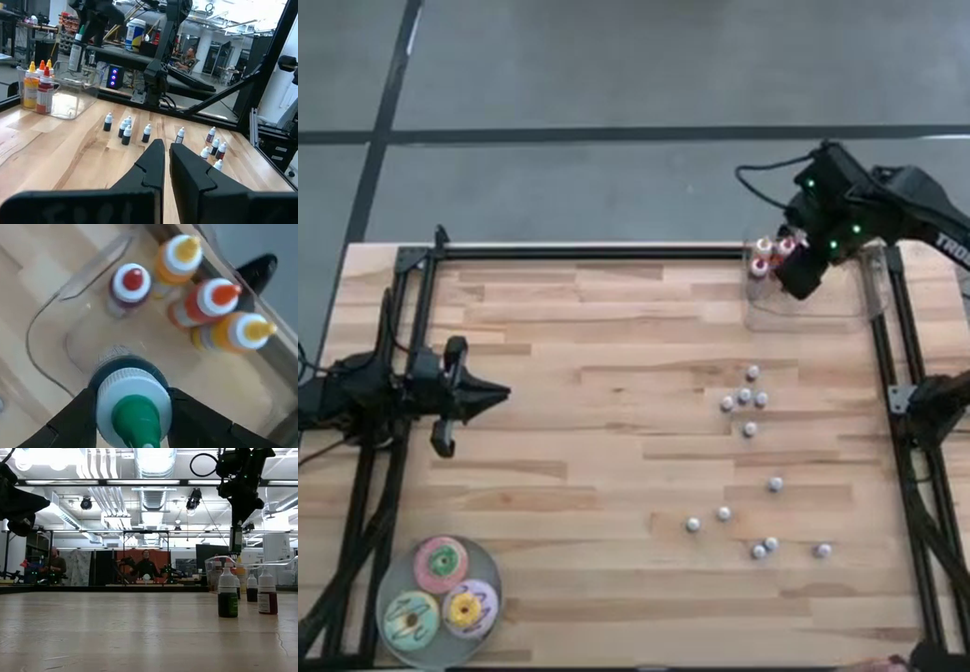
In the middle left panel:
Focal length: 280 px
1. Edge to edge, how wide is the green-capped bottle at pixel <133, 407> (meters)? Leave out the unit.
0.033
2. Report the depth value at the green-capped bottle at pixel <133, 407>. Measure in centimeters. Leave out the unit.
8.6
